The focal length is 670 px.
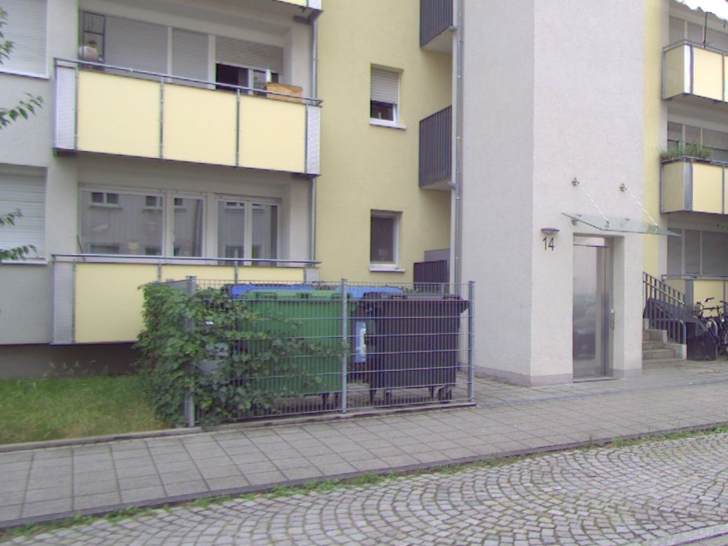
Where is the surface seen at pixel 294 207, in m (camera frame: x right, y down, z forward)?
(-1.23, -1.15, 12.83)

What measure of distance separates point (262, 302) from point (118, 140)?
481 centimetres

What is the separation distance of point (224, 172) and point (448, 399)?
19.9 feet

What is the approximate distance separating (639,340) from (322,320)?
742 cm

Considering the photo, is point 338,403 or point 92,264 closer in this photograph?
point 338,403

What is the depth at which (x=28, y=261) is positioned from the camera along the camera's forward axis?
1124 centimetres

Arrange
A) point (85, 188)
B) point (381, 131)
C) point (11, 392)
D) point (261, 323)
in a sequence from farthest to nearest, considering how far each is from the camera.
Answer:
point (381, 131), point (85, 188), point (11, 392), point (261, 323)

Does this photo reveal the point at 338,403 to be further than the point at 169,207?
No

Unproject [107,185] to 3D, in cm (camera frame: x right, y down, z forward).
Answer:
(-427, -142, 1229)

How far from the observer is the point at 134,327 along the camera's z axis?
11.0 metres

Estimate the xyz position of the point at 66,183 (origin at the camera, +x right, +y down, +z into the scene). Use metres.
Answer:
(-4.57, -1.34, 11.47)

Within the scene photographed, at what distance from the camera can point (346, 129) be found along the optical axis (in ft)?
43.5

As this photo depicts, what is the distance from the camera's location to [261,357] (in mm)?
7421

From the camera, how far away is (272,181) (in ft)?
41.8

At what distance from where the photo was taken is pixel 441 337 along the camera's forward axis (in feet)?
27.4

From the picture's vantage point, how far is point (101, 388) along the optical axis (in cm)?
923

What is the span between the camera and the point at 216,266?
11493 millimetres

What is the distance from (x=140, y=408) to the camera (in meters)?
7.89

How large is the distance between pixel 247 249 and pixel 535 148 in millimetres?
5941

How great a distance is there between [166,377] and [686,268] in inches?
588

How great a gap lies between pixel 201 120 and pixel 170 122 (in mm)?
458

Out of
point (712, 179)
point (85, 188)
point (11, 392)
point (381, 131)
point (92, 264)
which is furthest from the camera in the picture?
point (712, 179)

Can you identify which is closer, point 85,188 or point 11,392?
point 11,392
